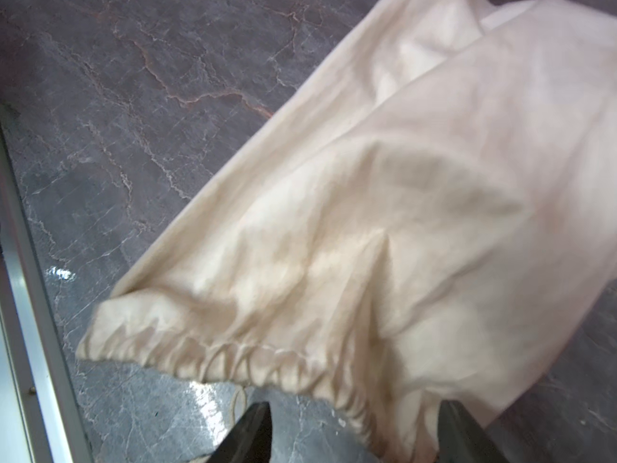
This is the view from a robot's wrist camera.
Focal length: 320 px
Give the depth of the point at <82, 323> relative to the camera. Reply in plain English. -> The camera is separated from the point at <82, 323> by 0.213 metres.
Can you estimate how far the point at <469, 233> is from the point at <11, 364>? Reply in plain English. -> The point at <11, 364> and the point at <469, 233> sit about 0.262 metres from each other.
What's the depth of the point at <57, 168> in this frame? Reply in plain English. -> The point at <57, 168> appears at a camera distance of 0.263 metres.
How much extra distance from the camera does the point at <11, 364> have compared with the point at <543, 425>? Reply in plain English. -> From the viewpoint, the point at <11, 364> is farther than the point at <543, 425> by approximately 0.060 metres.
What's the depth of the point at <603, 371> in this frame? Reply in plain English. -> The picture puts the point at <603, 371> at a depth of 0.154 metres.
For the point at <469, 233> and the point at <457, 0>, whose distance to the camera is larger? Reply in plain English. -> Comparing the point at <457, 0> and the point at <469, 233>, the more distant object is the point at <457, 0>.
